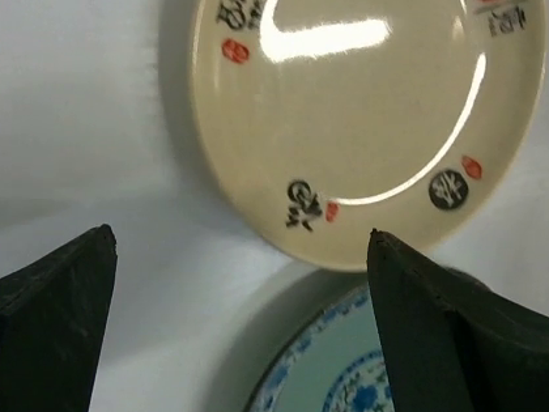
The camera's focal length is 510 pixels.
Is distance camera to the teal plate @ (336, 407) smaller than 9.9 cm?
no
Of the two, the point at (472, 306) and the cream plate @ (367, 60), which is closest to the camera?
the point at (472, 306)
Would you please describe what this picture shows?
Two decorated plates, one cream and one pale blue-green with blue patterns, sit on a whitish surface, with two dark gripper fingers in the foreground.
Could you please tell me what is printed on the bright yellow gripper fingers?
The gripper fingers are actually black rather than bright yellow, and no print is visible on them.
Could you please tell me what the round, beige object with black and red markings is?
It is a cream-coloured plate with black and red designs around its rim.
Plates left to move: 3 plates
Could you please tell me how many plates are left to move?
There are 3 plates left to move.
